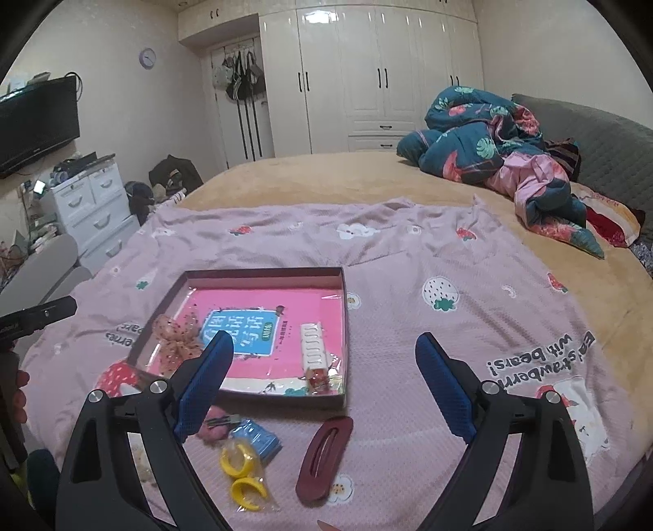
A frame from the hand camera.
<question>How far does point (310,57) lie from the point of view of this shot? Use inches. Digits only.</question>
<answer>72.4</answer>
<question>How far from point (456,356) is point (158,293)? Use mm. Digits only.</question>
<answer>519</answer>
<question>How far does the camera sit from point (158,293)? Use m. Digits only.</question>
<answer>0.415</answer>
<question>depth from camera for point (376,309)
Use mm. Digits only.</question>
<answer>363</answer>
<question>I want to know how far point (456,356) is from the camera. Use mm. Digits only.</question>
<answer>274</answer>
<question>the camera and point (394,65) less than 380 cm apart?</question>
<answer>yes</answer>
